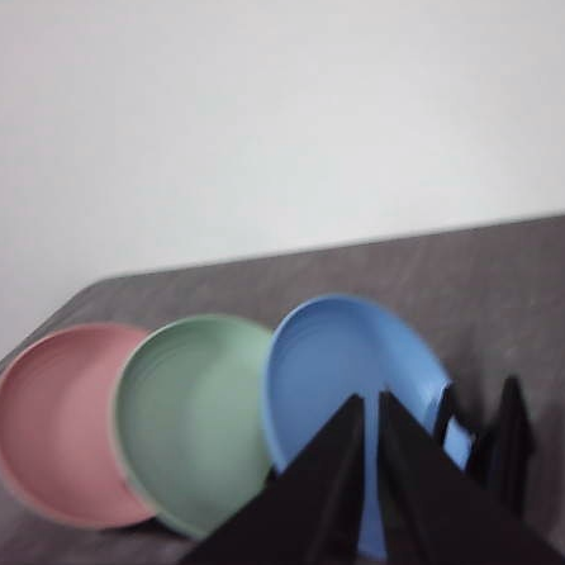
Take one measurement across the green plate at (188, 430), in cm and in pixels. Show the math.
Actual size ≈ 18.2 cm
Edges: (190, 536), (192, 317)
Size in pixels = √((192 - 190)² + (536 - 317)²) = 219 px
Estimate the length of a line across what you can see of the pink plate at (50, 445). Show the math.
Actual size ≈ 18.4 cm
Edges: (64, 329), (71, 524)
Size in pixels = √((71 - 64)² + (524 - 329)²) = 195 px
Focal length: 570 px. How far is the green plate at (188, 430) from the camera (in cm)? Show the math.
Depth = focal length · actual size / size in pixels = 570 · 18.2 / 219 = 47.4 cm
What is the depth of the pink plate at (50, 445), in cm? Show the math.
Depth = focal length · actual size / size in pixels = 570 · 18.4 / 195 = 53.8 cm
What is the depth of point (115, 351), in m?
0.587
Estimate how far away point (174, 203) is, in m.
0.899
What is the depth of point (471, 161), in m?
0.756
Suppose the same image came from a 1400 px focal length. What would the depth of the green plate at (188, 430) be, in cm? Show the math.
Depth = focal length · actual size / size in pixels = 1400 · 18.2 / 219 = 116.3 cm
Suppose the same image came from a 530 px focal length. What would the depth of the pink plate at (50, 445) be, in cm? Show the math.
Depth = focal length · actual size / size in pixels = 530 · 18.4 / 195 = 50.0 cm
